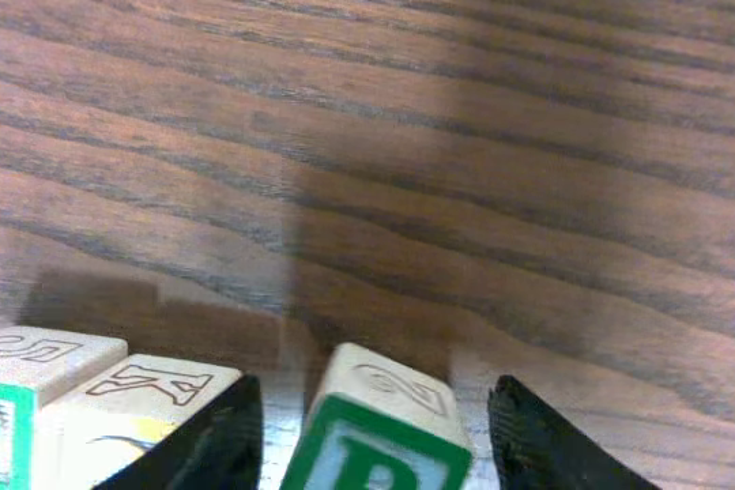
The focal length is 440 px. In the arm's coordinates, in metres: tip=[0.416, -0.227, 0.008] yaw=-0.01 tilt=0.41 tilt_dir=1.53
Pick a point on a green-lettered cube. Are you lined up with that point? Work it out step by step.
Green-lettered cube: pixel (366, 456)
Where the gripper would land: (367, 401)
Gap right in the image ≈ 0.000 m
Gap up in the image ≈ -0.002 m
Image right, in the arm's axes = (cos(yaw), sin(yaw)) = (cos(-0.01), sin(-0.01)) = (1.000, -0.010)
Image up, in the arm's axes = (-sin(yaw), cos(yaw)) = (0.010, 1.000)
Move = gap right · image right + gap up · image up = 0.000 · (1.000, -0.010) + (-0.002) · (0.010, 1.000) = (0.000, -0.002) m
Target = tip + move = (0.416, -0.227) + (0.000, -0.002) = (0.416, -0.229) m
Distance to move = √(0.000² + (-0.002)²) = 0.002 m
Lined up (within 0.02 m)? 0.002 < 0.02, so yes
